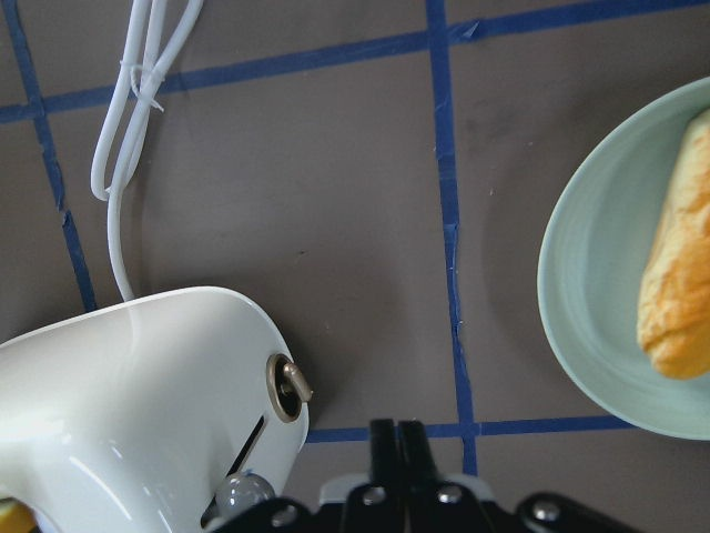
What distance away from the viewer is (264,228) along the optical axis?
0.33 meters

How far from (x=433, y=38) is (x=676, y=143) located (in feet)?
0.47

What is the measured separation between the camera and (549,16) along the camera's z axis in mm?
276

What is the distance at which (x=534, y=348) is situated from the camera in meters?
0.33

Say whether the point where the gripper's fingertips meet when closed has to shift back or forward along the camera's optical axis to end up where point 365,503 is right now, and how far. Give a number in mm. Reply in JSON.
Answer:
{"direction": "back", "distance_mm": 49}

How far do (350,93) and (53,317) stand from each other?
0.851ft

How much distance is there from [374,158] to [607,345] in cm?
18.1

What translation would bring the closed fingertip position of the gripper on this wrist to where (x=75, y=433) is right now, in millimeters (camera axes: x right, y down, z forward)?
(-123, 7, 42)

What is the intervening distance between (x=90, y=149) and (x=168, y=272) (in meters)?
0.09

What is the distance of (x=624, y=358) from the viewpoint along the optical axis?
31.1cm

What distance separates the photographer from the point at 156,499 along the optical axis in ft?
0.66

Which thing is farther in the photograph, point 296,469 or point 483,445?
point 296,469

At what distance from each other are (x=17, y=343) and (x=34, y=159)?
122mm

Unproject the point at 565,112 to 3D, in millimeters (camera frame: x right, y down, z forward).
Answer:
(114, -84, 287)

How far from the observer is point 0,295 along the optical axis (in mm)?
363

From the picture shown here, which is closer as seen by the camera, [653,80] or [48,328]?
[653,80]

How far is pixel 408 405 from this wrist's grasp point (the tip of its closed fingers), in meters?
0.19

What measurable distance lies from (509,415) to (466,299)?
0.09m

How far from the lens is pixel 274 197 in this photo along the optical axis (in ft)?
1.05

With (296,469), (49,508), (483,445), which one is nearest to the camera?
(49,508)

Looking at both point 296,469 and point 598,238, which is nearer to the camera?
point 598,238

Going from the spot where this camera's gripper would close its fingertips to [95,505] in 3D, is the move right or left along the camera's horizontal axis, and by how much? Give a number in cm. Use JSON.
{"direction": "left", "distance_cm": 11.2}

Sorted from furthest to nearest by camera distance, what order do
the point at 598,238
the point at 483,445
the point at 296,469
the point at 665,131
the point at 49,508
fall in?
the point at 296,469 > the point at 483,445 > the point at 598,238 > the point at 665,131 > the point at 49,508

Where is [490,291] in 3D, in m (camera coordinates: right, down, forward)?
(0.080, 0.018, 0.319)

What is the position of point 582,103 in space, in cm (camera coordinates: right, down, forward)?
(12.3, -8.9, 28.5)

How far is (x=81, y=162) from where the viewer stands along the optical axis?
12.99 inches

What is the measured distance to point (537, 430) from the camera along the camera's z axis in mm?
339
